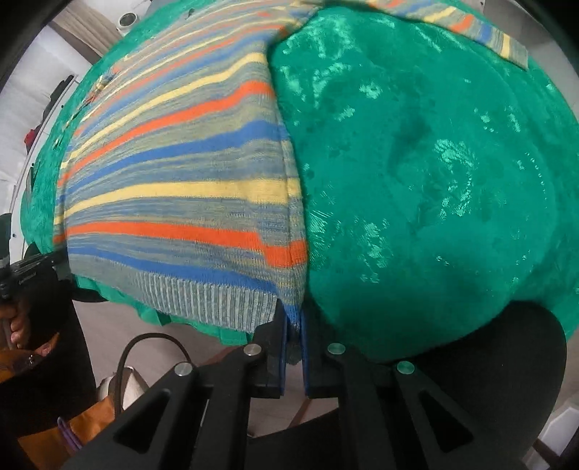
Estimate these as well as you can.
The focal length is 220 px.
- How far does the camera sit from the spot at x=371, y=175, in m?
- 0.092 metres
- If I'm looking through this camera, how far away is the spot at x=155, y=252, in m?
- 0.117 metres
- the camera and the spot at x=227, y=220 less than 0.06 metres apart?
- No
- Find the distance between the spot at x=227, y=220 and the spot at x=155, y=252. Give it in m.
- 0.056 metres
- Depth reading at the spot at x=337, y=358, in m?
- 0.068 metres
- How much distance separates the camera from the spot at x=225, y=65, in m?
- 0.109 metres
